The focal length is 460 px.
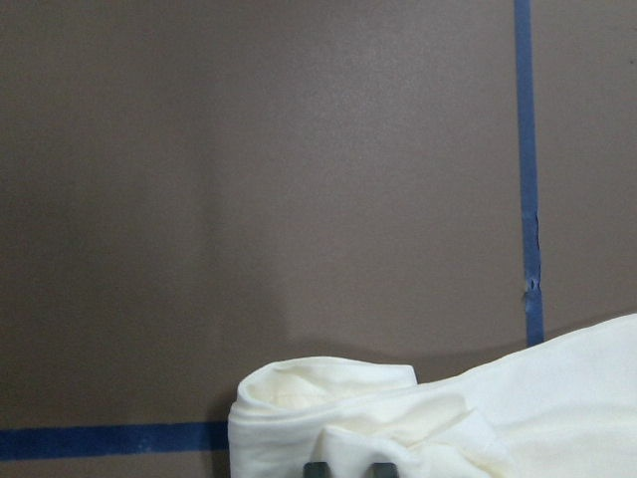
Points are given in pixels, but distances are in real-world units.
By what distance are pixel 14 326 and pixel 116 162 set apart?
6.4 centimetres

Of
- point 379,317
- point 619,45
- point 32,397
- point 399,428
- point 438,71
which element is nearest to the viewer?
point 32,397

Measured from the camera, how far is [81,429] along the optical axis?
6.09 inches

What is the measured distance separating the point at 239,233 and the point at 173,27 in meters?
0.08

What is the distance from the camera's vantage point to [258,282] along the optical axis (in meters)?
0.18

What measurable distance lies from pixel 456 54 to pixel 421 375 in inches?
5.85

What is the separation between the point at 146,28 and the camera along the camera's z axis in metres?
0.18

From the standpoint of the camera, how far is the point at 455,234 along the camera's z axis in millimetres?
208

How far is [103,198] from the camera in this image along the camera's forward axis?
164 millimetres

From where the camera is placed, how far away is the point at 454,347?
7.91 inches

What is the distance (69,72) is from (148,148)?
0.04 meters

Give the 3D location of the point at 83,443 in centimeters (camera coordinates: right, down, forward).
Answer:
(-7.9, 6.7, 15.4)

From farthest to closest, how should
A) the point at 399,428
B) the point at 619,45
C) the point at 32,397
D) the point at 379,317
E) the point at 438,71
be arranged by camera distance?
the point at 619,45 → the point at 438,71 → the point at 379,317 → the point at 399,428 → the point at 32,397

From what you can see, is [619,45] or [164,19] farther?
[619,45]

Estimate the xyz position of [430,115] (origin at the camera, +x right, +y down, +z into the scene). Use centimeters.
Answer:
(5.1, -5.8, 21.1)

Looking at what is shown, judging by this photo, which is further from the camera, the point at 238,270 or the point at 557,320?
the point at 557,320

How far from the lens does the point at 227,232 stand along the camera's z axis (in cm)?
17.6

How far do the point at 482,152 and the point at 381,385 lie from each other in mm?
117

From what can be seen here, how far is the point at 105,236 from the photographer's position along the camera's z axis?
163 mm

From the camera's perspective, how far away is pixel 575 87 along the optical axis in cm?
24.1

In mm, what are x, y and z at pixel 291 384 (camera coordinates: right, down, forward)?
(-10, 53, 170)

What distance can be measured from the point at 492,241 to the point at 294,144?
3.98 inches

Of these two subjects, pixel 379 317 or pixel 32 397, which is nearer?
pixel 32 397
